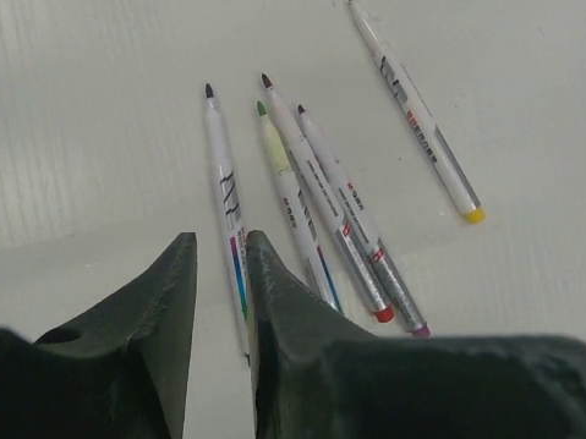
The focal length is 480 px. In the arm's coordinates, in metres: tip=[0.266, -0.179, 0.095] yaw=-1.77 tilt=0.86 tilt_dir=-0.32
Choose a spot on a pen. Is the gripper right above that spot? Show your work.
Pen: pixel (421, 122)
Going straight down, the gripper lands at: (204, 217)
Error right in the picture ≈ 0.104 m
Error up in the picture ≈ 0.045 m
Picture right, in the arm's axes = (cos(yaw), sin(yaw)) = (cos(-1.77), sin(-1.77)) = (-0.198, -0.980)
Picture up, in the arm's axes = (-sin(yaw), cos(yaw)) = (0.980, -0.198)
Move = error right × picture right + error up × picture up = 0.104 × (-0.198, -0.980) + 0.045 × (0.980, -0.198) = (0.024, -0.111) m
Target = tip + move = (0.266, -0.179) + (0.024, -0.111) = (0.290, -0.290) m
Distance to move = √(0.024² + (-0.111)²) = 0.114 m
Lined up (within 0.02 m)? 0.114 ≥ 0.02, so no
